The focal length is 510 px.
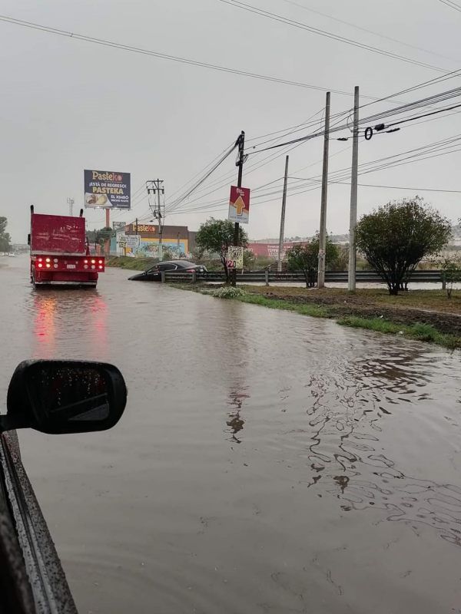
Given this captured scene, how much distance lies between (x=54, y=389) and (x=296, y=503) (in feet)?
7.16

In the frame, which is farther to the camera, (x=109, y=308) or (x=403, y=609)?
(x=109, y=308)

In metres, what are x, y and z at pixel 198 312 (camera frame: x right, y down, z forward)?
(-0.88, 0.16, 14.05)

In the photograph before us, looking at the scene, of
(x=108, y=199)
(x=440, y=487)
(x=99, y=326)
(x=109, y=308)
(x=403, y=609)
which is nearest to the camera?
(x=403, y=609)

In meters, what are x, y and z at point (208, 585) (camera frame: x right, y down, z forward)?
(-0.11, 1.34, 2.46)

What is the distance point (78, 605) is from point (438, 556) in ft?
6.04

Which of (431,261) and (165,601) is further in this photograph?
(431,261)

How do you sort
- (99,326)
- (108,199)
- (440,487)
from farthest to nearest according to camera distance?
(108,199)
(99,326)
(440,487)

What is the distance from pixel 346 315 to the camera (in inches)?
539

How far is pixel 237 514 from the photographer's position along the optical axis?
3.11m

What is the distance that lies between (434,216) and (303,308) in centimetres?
942

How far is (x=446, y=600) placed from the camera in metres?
2.37

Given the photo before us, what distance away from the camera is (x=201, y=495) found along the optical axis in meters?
3.35

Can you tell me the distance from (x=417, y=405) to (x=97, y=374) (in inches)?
181

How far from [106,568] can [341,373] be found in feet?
16.2

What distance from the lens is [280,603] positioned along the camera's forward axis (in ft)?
7.67

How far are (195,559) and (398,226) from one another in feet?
65.2

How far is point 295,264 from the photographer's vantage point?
27.4 metres

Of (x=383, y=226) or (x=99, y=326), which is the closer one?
(x=99, y=326)

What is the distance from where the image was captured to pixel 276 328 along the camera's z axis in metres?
11.4

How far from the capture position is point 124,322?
11.5 meters

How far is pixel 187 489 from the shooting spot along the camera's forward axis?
135 inches

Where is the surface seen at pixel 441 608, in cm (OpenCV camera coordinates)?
(95, 136, 231)
